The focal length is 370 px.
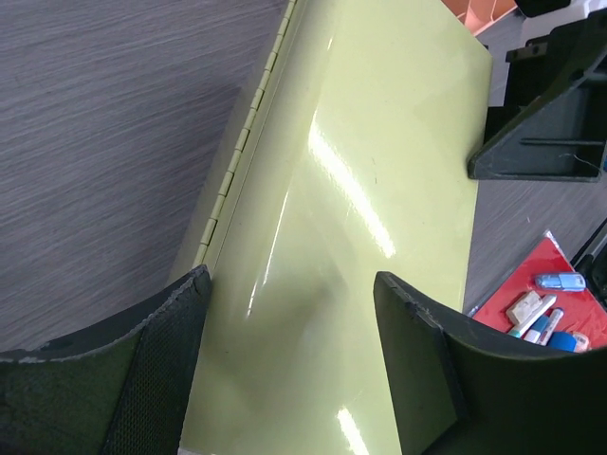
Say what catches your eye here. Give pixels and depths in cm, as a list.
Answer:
- glossy green panel (360, 190): 18.1 cm

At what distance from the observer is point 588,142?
0.225 metres

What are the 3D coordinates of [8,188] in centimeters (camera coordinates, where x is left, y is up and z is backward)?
(22.7, 3.2, -28.2)

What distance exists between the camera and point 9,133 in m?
0.289

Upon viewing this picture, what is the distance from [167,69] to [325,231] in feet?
0.903

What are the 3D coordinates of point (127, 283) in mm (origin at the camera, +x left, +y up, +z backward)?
(146, -45, -307)

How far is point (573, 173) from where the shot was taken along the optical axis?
23.3 cm

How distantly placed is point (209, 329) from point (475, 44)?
0.845 feet

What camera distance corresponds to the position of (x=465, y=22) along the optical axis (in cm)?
46.4

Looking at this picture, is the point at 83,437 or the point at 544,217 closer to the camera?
the point at 83,437

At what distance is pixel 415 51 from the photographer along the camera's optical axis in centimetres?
21.8

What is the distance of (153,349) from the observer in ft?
0.291

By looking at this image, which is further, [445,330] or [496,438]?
[445,330]

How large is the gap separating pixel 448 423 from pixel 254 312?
0.275 ft

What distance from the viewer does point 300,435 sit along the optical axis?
0.154 meters

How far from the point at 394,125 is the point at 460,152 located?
5.9 cm

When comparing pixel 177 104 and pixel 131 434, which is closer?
pixel 131 434

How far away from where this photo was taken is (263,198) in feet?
0.507
